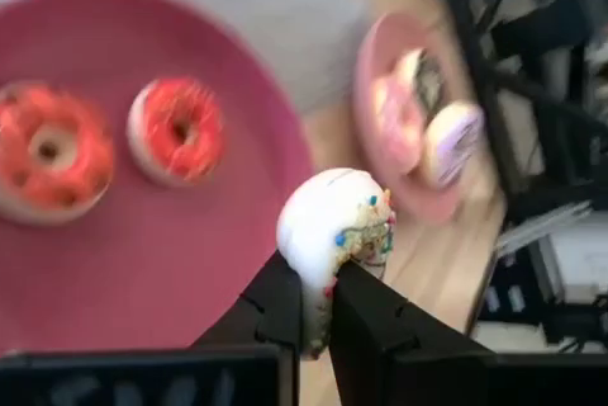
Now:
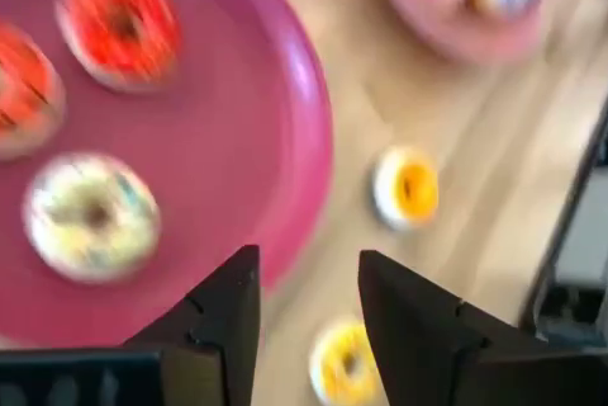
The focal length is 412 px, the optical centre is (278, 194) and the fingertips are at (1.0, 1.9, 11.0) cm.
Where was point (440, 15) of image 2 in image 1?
[398, 175]
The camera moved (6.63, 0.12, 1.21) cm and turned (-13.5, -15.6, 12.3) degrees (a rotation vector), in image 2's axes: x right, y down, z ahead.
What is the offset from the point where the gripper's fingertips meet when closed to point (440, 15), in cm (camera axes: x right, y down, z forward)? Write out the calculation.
Match in image 1: (398, 175)
Lens distortion: small
With the camera's turn undone = (398, 175) rotated by (13.5, 15.6, -12.3) degrees = (524, 21)
Shift in x = 524 - 440 = 84 px
Pixels from centre = 524 - 278 = 246 px
Depth = (focal length · move right - pixels from centre · move ahead) / shift = (412 · 6.63 - 246 · 1.21) / 84 = (2731.56 - 297.66) / 84 = 2433.9 / 84 = 29.0 cm
Right of the camera ≈ 11.5 cm
Down from the camera ≈ -12.7 cm
Offset = (right, down, depth) - fingertips = (11.5, -12.7, 29.0) - (1.0, 1.9, 11.0) = (10.5, -14.6, 18.0) cm
Would closing now pinch that exact spot? no
